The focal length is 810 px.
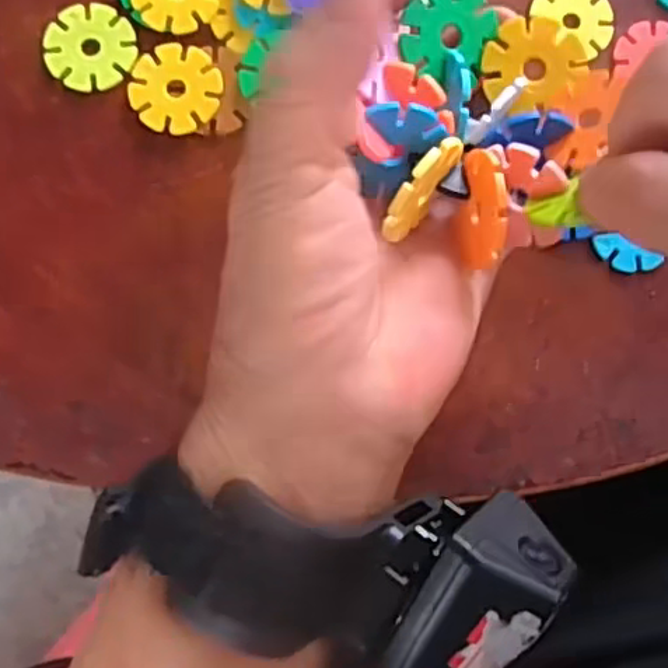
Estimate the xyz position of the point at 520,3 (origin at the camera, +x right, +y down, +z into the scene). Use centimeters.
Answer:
(7.1, -12.6, 29.2)

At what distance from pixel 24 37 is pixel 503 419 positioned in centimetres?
21.7

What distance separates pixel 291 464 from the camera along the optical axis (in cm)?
19.8

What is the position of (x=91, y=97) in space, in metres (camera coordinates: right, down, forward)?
(-0.085, -0.085, 0.298)

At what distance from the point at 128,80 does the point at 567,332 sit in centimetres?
18.2

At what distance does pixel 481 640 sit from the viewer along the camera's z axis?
0.198m

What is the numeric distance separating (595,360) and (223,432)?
148mm

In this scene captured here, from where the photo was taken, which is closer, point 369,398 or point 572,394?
point 369,398

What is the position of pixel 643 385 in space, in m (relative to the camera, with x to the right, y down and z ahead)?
(0.113, 0.019, 0.283)

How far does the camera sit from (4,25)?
0.297 meters

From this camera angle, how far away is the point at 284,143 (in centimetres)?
18.2

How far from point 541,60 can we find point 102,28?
161 millimetres

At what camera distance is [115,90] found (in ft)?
0.980

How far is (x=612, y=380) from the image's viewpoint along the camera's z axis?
0.284 metres

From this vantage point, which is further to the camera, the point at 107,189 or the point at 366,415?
the point at 107,189

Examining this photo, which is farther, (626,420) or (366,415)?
(626,420)

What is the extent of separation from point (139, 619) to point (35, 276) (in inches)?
5.31

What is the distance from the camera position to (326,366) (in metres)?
0.195

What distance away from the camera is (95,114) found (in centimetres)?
29.9

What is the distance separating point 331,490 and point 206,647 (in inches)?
1.75

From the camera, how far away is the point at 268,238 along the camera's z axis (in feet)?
0.617
